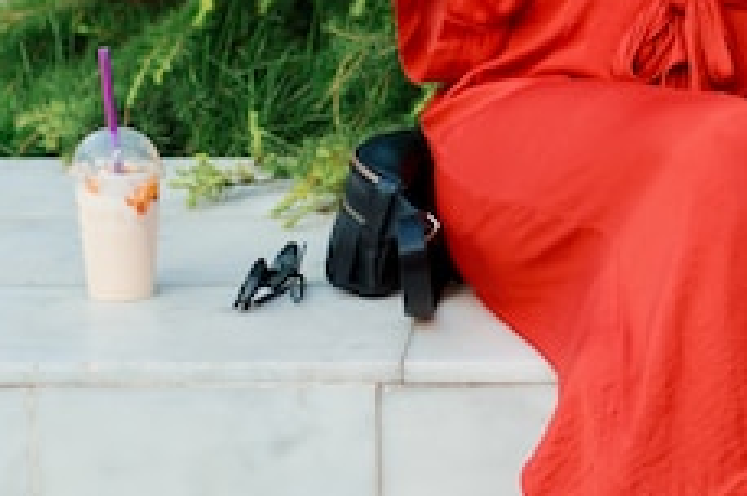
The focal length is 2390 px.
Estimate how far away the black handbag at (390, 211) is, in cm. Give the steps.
Edge pixels: (378, 133), (418, 320)
Actual size ≈ 24.8 cm
Apparent size = √((418 − 378)² + (320 − 133)²) = 191 px
Depth = focal length × actual size / apparent size = 2390 × 24.8 / 191 = 310.3 cm
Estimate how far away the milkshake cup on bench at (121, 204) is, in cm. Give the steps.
Edge pixels: (116, 129), (116, 302)
Actual size ≈ 22.5 cm
Apparent size = 302 − 129 = 173 px
Depth = focal length × actual size / apparent size = 2390 × 22.5 / 173 = 310.8 cm
